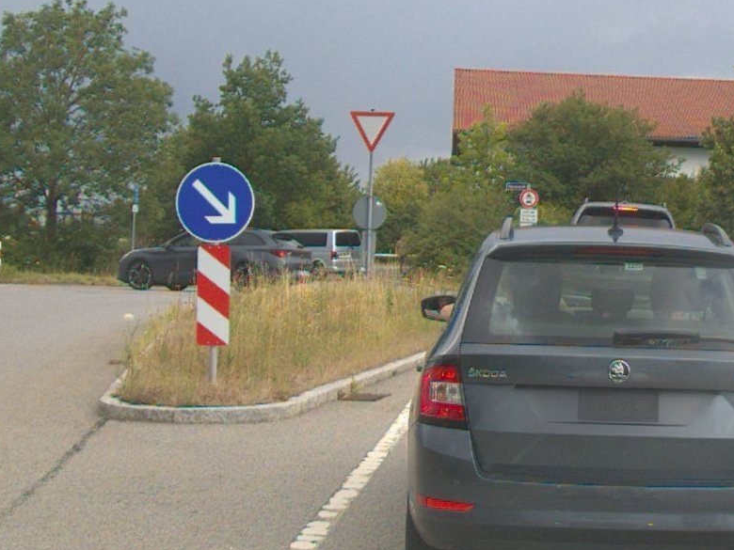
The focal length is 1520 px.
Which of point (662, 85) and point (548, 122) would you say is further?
point (662, 85)

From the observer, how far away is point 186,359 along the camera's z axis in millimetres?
13917

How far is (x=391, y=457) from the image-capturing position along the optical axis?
9846 millimetres

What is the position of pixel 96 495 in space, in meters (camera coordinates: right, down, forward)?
(-1.41, 1.11, 8.43)

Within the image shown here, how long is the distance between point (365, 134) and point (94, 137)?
21.8 meters

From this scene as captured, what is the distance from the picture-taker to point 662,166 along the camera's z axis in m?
57.9

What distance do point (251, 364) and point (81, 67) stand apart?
37944 mm

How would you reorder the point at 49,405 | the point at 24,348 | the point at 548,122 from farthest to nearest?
the point at 548,122 > the point at 24,348 > the point at 49,405

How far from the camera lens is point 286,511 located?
26.1 feet

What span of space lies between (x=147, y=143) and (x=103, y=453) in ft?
138

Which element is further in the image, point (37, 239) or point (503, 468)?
point (37, 239)

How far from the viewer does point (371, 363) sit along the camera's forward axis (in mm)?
13990

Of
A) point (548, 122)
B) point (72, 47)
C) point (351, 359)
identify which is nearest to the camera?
point (351, 359)

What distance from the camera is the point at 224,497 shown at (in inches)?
329

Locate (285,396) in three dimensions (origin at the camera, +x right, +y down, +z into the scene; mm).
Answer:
(-600, 869, 11731)

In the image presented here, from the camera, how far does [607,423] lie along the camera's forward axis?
555cm

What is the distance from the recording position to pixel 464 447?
556cm

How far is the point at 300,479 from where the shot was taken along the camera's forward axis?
8913mm

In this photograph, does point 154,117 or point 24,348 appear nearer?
point 24,348

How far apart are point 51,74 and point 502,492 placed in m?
49.0

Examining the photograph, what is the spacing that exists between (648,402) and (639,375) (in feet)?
0.55

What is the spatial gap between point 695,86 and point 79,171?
38.8m

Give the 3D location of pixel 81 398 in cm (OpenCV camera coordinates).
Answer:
(-224, 92, 1264)
